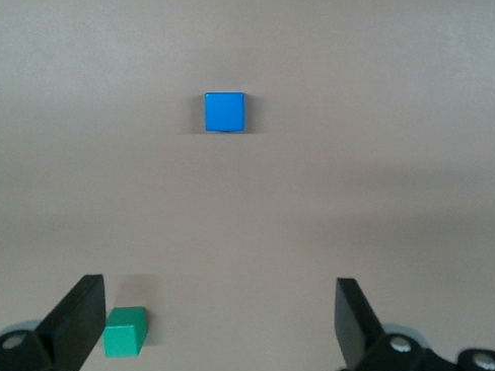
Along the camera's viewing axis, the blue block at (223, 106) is twenty inches out.
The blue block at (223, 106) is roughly two inches across.
